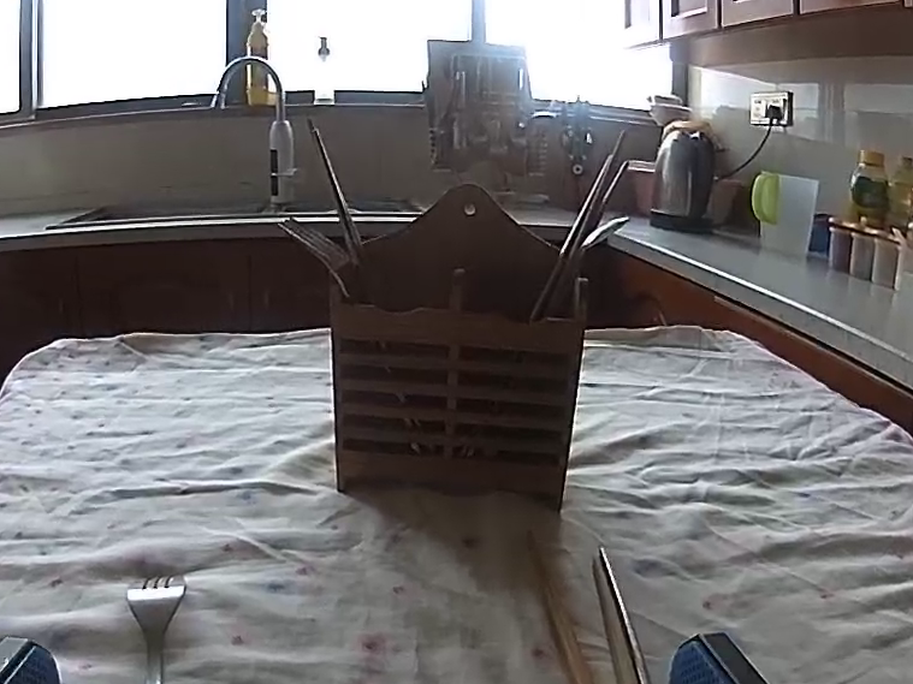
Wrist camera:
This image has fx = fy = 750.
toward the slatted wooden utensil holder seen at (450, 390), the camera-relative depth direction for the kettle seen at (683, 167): closer
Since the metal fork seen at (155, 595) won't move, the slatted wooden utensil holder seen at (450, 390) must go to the left in the image to meet it.
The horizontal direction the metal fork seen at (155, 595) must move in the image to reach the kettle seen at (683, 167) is right.
